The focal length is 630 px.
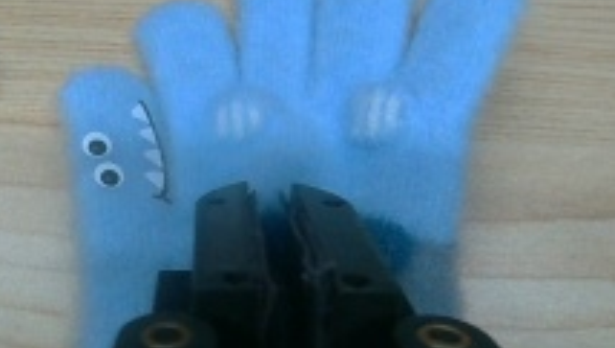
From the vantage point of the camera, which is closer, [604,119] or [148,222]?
[148,222]

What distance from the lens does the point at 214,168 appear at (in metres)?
0.104

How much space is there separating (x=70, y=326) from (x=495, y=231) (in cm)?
8.1

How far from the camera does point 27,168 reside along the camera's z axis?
0.123m

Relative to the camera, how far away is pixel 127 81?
4.54 inches

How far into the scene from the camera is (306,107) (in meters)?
0.116

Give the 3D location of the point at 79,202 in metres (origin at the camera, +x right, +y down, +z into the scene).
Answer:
(-0.039, 0.005, 0.102)

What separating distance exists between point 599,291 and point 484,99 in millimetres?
44

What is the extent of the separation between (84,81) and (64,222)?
2.8 cm

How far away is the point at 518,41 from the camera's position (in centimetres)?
15.3

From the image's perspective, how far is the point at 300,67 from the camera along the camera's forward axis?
0.401ft

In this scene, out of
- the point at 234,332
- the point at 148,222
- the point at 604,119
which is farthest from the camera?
the point at 604,119

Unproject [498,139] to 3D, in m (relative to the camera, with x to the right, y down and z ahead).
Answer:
(0.038, -0.007, 0.137)

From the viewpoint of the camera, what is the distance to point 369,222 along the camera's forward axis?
4.02 inches

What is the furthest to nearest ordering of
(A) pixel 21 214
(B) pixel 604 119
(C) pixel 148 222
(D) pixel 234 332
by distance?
(B) pixel 604 119, (A) pixel 21 214, (C) pixel 148 222, (D) pixel 234 332

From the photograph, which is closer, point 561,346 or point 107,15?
point 561,346

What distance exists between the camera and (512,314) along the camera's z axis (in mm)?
118

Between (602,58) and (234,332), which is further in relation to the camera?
(602,58)

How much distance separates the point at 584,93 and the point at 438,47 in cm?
4.3

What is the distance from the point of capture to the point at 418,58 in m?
0.123

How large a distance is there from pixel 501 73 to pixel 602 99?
0.83 inches

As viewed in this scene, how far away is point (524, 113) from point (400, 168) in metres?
0.047

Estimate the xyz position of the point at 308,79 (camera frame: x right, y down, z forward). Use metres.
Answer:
(0.000, -0.018, 0.121)
